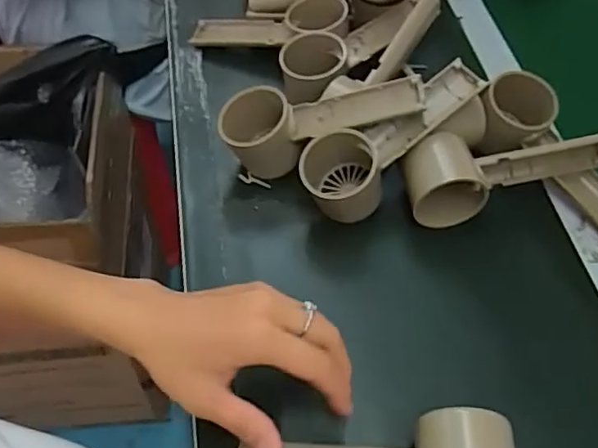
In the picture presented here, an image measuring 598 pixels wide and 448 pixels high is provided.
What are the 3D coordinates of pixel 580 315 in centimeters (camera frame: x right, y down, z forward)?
(20.6, 6.8, 43.3)

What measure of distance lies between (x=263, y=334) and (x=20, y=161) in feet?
2.520

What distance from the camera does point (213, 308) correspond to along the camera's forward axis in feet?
1.078

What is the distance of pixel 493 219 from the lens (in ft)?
1.572

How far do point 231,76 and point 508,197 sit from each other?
0.281m

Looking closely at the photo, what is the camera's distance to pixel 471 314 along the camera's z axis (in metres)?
0.441

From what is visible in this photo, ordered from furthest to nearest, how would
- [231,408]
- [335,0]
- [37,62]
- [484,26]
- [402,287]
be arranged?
[37,62], [484,26], [335,0], [402,287], [231,408]

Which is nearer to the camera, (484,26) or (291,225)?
(291,225)

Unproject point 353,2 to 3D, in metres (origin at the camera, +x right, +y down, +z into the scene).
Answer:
(0.053, -0.214, 0.581)

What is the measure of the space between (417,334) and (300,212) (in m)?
0.135

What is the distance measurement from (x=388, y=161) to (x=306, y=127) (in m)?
0.077

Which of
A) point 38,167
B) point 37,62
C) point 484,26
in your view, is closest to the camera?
point 484,26

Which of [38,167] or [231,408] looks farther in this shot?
[38,167]

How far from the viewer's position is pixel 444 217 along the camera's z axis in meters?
0.463

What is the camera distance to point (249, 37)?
23.12 inches

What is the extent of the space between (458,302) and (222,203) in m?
0.202

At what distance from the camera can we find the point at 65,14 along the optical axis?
0.899m

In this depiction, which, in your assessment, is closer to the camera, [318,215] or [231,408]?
[231,408]

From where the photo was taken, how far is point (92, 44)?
0.848 meters

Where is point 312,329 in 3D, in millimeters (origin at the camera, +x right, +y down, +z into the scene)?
(8, 61, 341)

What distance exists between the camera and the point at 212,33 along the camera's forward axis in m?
0.599

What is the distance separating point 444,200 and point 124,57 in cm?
63.4

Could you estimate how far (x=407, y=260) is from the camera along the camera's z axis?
46.4 centimetres
